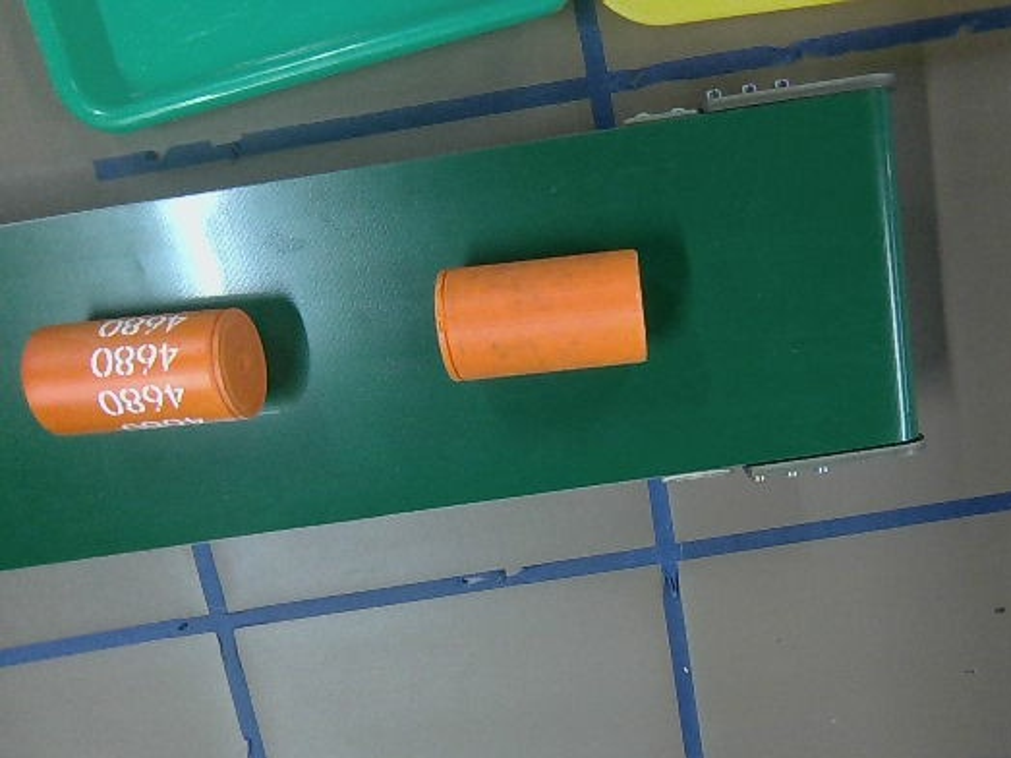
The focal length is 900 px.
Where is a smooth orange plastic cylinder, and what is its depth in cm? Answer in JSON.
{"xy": [548, 314], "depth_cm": 35.4}
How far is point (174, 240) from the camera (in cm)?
38.1
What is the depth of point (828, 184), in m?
0.372
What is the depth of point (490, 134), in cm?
43.6
